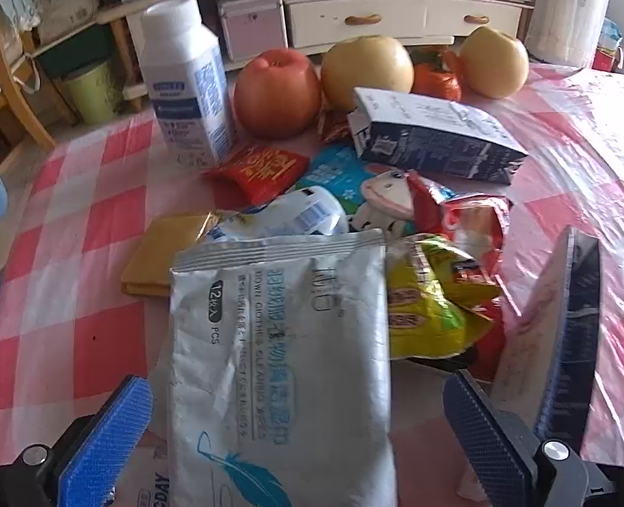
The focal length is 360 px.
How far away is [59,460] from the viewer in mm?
57

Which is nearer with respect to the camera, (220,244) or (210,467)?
(210,467)

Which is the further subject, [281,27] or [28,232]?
[281,27]

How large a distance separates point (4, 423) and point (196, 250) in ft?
0.616

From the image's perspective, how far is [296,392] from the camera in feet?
0.408

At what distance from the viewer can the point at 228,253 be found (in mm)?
165

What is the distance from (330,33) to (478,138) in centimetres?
120.6

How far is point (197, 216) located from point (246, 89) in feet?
0.379

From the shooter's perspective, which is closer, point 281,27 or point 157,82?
point 157,82

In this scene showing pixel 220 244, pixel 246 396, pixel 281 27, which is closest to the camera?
pixel 246 396

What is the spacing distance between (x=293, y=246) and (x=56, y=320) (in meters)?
0.181

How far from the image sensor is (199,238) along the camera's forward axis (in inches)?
8.26

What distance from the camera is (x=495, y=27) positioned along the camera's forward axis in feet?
4.165

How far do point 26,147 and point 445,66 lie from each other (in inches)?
69.65

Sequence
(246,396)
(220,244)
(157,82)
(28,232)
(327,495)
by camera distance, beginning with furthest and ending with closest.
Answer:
(28,232) > (157,82) > (220,244) > (246,396) > (327,495)

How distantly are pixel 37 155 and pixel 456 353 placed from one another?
5.521 ft

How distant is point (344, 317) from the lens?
13.4cm

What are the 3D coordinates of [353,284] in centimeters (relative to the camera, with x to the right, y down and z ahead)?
(1.6, 1.2, 14.1)

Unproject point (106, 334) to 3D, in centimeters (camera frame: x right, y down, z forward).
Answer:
(-12.8, 4.9, 19.7)

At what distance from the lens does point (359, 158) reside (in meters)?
0.235

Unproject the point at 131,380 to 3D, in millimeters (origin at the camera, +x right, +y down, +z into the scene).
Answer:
(-54, 38, 95)

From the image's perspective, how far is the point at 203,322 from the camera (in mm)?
144

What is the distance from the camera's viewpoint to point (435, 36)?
4.170ft
